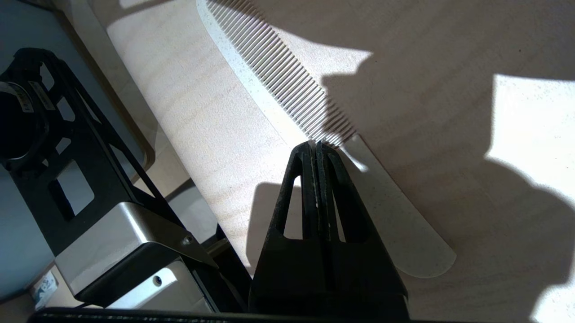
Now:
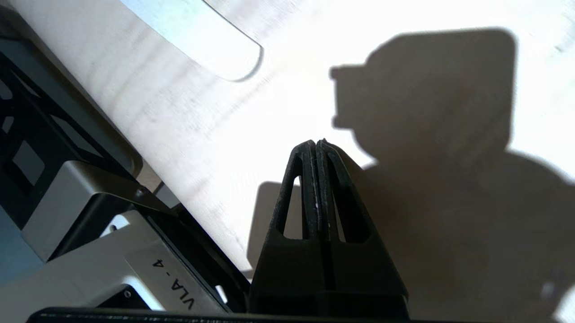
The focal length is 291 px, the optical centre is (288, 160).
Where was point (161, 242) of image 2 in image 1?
[204, 301]
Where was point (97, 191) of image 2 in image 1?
[148, 240]
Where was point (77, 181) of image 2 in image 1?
[128, 224]
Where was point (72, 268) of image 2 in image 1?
out of view
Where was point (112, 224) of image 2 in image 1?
[156, 275]
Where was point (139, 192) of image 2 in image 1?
[186, 240]
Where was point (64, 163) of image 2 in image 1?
[118, 204]
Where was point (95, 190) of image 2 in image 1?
[146, 238]
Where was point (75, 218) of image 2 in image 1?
[118, 261]
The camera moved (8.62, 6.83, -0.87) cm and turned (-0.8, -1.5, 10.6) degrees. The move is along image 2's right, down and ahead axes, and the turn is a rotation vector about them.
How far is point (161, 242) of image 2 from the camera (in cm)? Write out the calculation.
In image 1: (204, 301)
Lens distortion: small
Without the rotation = (204, 301) rotated by (0.8, 1.5, -10.6) degrees = (239, 307)
Parallax in x = 239 - 161 = 78 px
Pixels from centre = 239 - 288 = -49 px
Depth = (focal length * move right - pixels from centre * move ahead) / parallax = (291 * 8.62 - (-49) * (-0.87)) / 78 = (2508.42 - 42.63) / 78 = 2465.79 / 78 = 31.6 cm
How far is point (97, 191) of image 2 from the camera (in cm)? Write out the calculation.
In image 1: (148, 240)
Lens distortion: small
Without the rotation = (148, 240) rotated by (0.8, 1.5, -10.6) degrees = (174, 258)
Parallax in x = 174 - 97 = 77 px
Pixels from centre = 174 - 288 = -114 px
Depth = (focal length * move right - pixels from centre * move ahead) / parallax = (291 * 8.62 - (-114) * (-0.87)) / 77 = (2508.42 - 99.18) / 77 = 2409.24 / 77 = 31.3 cm
